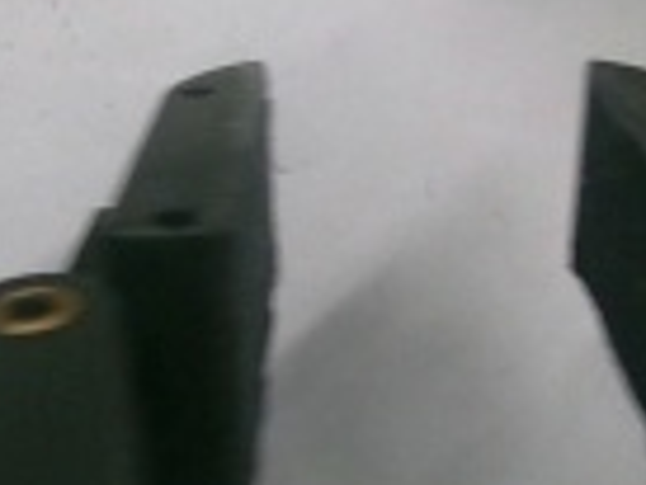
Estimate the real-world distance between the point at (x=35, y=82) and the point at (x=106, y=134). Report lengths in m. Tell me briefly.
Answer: Around 0.013 m, point to point.
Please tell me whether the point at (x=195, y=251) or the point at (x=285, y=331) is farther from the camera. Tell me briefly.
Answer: It's the point at (x=285, y=331).
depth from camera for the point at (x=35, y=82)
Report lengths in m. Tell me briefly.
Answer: 0.136 m from the camera.
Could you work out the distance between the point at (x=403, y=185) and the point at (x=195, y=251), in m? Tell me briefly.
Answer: Best guess: 0.059 m.
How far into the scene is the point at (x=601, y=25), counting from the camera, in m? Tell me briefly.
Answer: Roughly 0.146 m from the viewpoint.
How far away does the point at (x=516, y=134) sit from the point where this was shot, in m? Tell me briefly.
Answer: Somewhere near 0.136 m.
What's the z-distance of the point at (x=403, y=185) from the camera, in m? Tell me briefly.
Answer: I'd estimate 0.131 m.
